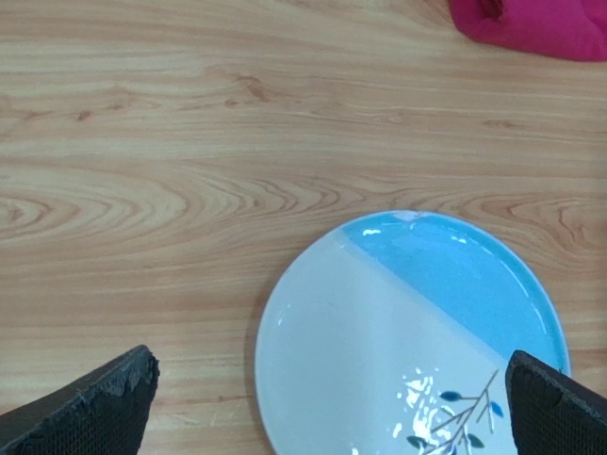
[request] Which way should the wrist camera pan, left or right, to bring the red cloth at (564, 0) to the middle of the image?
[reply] right
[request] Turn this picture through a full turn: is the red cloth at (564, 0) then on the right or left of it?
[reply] right
